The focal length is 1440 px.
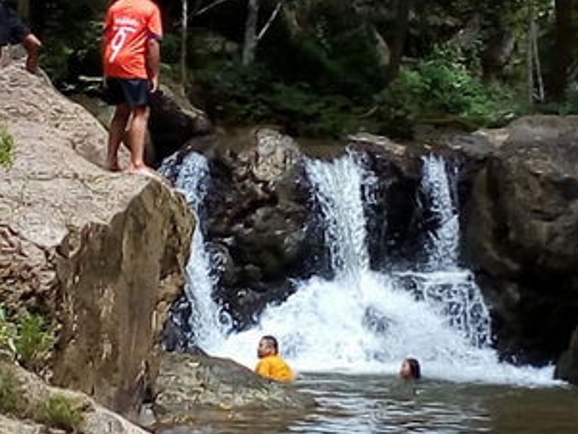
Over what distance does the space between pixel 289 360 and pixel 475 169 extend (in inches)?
181

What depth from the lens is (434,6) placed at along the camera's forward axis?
34997 millimetres

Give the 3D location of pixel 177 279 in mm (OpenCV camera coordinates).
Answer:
(-971, 545, 12576)

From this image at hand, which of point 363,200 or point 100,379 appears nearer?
point 100,379

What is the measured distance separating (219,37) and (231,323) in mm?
7843

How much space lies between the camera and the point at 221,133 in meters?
21.7

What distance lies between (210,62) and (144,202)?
1423cm

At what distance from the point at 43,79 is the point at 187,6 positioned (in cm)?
1169

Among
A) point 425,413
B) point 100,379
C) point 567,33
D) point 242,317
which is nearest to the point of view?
point 100,379

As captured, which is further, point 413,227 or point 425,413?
point 413,227

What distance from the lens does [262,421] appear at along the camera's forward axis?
11.9 metres

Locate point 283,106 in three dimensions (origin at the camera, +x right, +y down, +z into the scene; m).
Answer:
(-0.09, -1.78, 23.30)

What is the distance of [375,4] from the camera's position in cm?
3108

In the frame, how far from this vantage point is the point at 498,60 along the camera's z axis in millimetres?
36010

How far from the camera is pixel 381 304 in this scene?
69.1ft

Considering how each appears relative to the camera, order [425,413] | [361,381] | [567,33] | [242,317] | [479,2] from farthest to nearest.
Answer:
[479,2] → [567,33] → [242,317] → [361,381] → [425,413]

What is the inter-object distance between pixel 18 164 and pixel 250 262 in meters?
9.59

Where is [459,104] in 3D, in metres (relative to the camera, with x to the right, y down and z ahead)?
(3.47, -2.28, 29.20)

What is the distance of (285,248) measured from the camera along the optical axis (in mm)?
20907

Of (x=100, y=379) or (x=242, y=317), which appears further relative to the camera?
(x=242, y=317)

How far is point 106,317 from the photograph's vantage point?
1081 cm

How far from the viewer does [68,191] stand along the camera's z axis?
10850 mm

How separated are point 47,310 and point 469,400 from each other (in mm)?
6484
